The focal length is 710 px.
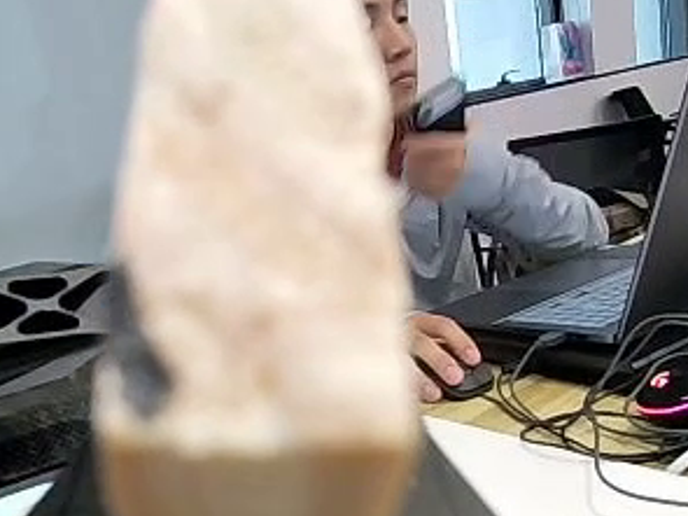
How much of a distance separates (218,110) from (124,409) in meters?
0.025

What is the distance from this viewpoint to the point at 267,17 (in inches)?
2.43

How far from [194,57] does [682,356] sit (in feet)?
1.836

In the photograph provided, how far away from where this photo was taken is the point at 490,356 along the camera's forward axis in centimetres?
71.2

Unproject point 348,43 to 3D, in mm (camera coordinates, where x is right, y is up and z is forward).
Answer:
(0, 18, 62)

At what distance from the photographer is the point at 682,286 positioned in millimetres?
651

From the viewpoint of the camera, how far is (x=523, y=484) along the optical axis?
1.559 ft

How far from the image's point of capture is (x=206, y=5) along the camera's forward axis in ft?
0.205

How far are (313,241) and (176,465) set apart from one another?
0.76 inches

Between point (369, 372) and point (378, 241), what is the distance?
10 millimetres

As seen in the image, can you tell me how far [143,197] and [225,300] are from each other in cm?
1.1

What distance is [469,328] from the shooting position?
29.36 inches

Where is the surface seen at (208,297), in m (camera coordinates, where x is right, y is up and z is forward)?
(-0.010, -0.003, 0.052)

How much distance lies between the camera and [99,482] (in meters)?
0.071

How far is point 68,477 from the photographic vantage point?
7.2 centimetres

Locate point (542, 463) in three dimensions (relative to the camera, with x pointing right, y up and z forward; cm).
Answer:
(13.6, -14.3, 49.9)

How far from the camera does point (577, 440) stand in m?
0.525
